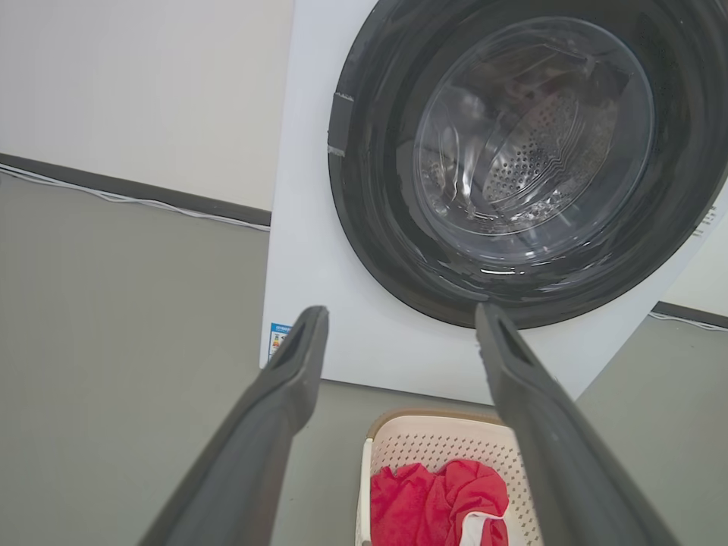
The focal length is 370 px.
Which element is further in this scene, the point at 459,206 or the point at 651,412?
the point at 651,412

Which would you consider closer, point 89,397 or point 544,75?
point 544,75

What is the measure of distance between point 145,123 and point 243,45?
13.56 inches

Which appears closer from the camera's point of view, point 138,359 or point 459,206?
point 459,206

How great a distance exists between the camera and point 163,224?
1.014 m

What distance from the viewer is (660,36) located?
0.375m

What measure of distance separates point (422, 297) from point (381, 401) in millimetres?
263

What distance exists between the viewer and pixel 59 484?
0.472 metres

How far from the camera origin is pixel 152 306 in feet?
2.504

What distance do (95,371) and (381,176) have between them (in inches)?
21.50

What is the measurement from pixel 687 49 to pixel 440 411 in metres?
0.532

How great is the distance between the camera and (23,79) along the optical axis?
3.235 ft

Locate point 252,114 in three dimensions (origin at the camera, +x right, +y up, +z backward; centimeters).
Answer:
(-28.0, 40.0, -98.4)

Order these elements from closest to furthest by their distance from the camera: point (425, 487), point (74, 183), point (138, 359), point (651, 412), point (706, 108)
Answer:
1. point (706, 108)
2. point (425, 487)
3. point (138, 359)
4. point (651, 412)
5. point (74, 183)

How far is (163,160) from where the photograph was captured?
1068 millimetres

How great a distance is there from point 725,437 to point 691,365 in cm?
30.3

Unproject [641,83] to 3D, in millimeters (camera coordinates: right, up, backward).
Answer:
(334, 231, -415)

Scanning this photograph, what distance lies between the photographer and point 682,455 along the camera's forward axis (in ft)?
2.462

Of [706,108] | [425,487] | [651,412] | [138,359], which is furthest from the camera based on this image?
[651,412]

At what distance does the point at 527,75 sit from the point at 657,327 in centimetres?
124.2

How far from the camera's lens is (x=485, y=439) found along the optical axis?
534 mm

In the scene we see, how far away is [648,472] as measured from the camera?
2.265 ft

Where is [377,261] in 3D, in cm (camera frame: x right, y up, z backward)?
(1.8, 1.6, -52.7)
